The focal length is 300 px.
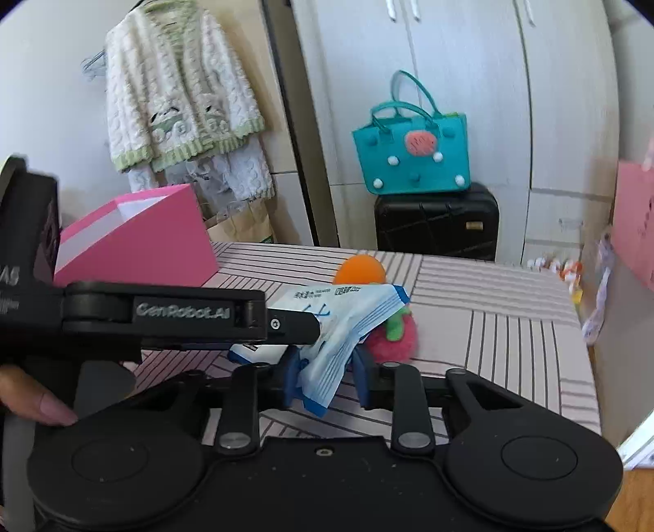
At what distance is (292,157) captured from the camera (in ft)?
3.748

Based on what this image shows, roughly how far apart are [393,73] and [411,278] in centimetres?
79.1

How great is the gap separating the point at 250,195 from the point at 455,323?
1.136m

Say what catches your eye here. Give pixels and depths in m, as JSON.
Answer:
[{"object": "red plush strawberry", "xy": [393, 334], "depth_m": 0.173}, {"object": "white cardigan", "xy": [180, 102], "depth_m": 0.775}]

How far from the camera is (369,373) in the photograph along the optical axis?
4.13 inches

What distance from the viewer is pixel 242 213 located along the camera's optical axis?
1.123 meters

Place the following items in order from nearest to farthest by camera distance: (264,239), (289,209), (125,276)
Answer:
1. (125,276)
2. (264,239)
3. (289,209)

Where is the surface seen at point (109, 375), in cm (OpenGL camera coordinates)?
(-10.0, -4.3, -11.3)

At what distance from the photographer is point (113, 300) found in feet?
0.273

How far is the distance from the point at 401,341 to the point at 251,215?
3.518 ft

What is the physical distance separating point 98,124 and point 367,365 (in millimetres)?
1620

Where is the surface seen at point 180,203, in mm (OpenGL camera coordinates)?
(-147, 83, -281)

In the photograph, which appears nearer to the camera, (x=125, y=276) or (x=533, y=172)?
(x=125, y=276)

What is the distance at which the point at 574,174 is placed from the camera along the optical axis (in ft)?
2.194

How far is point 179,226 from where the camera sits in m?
0.284

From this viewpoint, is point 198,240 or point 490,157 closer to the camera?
point 198,240

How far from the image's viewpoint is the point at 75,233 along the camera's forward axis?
322 millimetres

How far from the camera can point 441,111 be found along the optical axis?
757 mm
